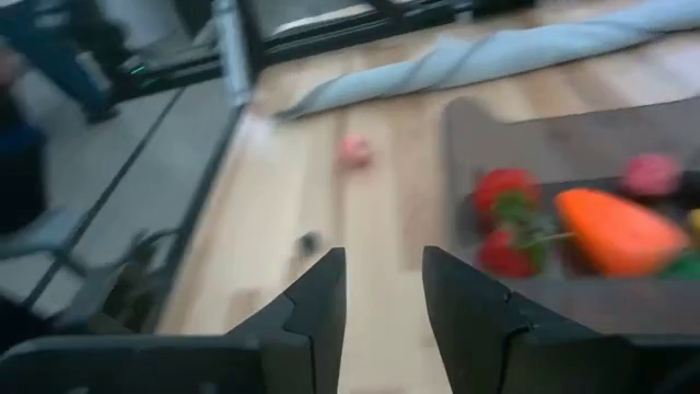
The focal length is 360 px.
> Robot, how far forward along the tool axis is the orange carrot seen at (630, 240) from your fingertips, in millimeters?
68 mm
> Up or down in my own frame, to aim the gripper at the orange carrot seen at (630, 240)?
down
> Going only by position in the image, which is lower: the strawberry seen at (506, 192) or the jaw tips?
the jaw tips
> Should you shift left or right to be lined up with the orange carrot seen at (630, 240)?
right
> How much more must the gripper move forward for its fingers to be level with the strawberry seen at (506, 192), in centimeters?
11.7 cm
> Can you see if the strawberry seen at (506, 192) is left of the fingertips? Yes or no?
no
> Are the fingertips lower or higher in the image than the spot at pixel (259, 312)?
higher
